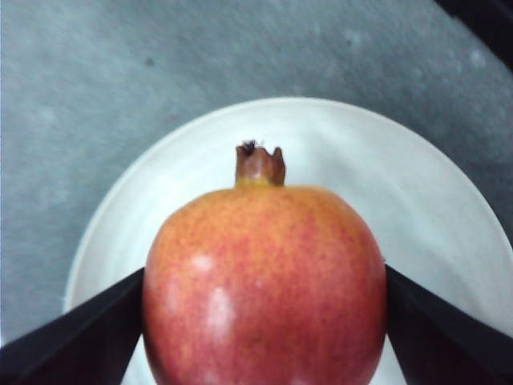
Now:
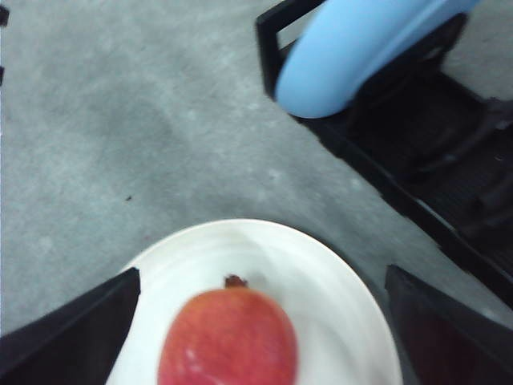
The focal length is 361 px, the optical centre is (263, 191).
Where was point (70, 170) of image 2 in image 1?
[73, 20]
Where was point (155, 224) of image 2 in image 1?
[184, 100]
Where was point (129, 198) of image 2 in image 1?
[150, 62]
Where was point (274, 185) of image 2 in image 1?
[352, 54]
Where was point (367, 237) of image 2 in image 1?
[485, 137]
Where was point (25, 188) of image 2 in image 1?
[19, 43]
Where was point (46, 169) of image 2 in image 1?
[43, 18]
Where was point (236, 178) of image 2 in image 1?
[296, 41]
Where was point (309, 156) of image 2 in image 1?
[408, 11]
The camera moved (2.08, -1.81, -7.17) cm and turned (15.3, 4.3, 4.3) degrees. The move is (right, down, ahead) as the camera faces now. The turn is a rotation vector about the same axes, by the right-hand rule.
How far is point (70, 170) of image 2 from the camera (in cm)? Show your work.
Same point in image 1: (73, 20)
Lens distortion: small
Corrected for the turn = (73, 20) rotated by (-15.3, -4.3, -4.3) degrees = (45, 137)
Disparity in y = 137 − 170 = -33 px
Pixels from centre = 137 − 191 = -54 px
Depth = (focal length × move down − pixels from centre × move ahead) ÷ disparity = (361 × (-1.81) − (-54) × (-7.17)) ÷ (-33) = (-653.41 − 387.18) ÷ (-33) = -1040.59 ÷ (-33) = 31.5 cm
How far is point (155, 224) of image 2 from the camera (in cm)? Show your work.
Same point in image 1: (184, 100)
Lens distortion: small
Corrected for the turn = (184, 100) rotated by (-15.3, -4.3, -4.3) degrees = (155, 205)
Disparity in y = 205 − 224 = -19 px
Pixels from centre = 205 − 191 = 14 px
Depth = (focal length × move down − pixels from centre × move ahead) ÷ disparity = (361 × (-1.81) − 14 × (-7.17)) ÷ (-19) = (-653.41 − (-100.38)) ÷ (-19) = -553.03 ÷ (-19) = 29.1 cm
